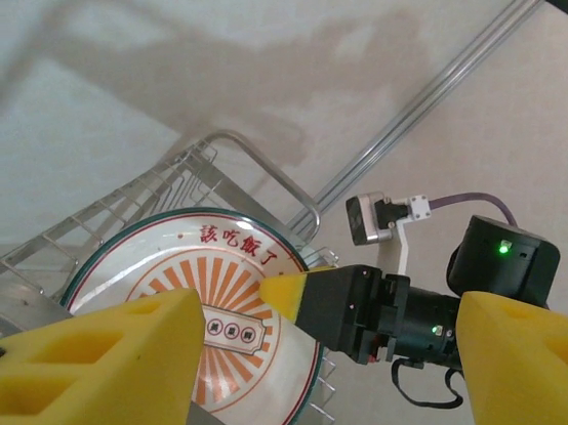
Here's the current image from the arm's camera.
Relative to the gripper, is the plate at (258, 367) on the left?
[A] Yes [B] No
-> [A] Yes
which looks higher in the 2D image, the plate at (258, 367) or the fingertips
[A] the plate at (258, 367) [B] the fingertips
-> [B] the fingertips
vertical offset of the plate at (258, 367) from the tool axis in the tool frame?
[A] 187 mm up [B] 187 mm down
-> [B] 187 mm down
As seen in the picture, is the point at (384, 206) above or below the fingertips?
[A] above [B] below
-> [A] above
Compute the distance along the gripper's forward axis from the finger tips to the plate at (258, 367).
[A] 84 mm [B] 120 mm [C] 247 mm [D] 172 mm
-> [B] 120 mm
